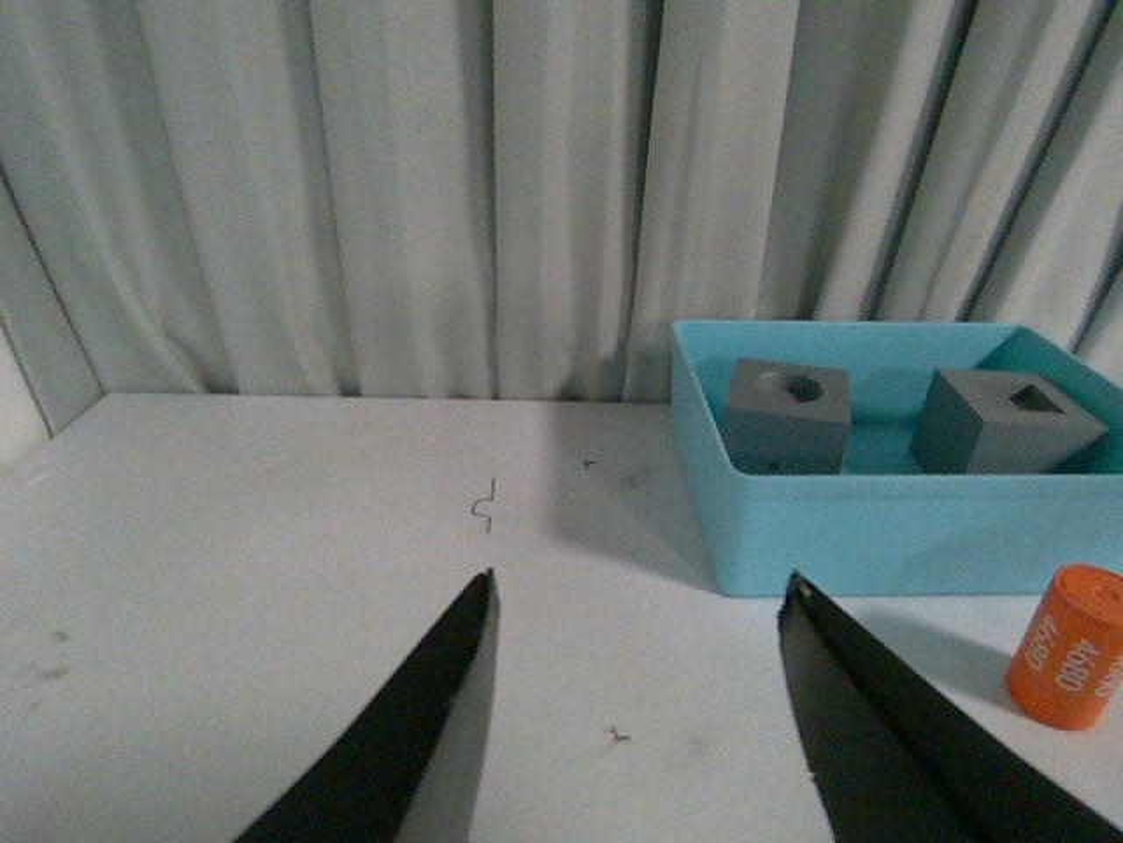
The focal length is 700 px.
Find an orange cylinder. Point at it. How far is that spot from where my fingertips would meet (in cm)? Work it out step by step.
Where the fingertips would meet: at (622, 579), depth ≈ 10.2 cm
Orange cylinder: at (1069, 648), depth ≈ 35.3 cm
Ahead = object depth - fingertip depth = 35.3 - 10.2 = 25.1 cm
Right of the fingertips ≈ 25.0 cm
Down from the fingertips ≈ 8.9 cm
Straight-line distance = √(ahead² + right² + down²) = √(25.1² + 25.0² + 8.9²) = 36.5 cm
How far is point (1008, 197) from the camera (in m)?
0.57
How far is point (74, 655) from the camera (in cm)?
41.4
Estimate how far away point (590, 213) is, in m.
0.57
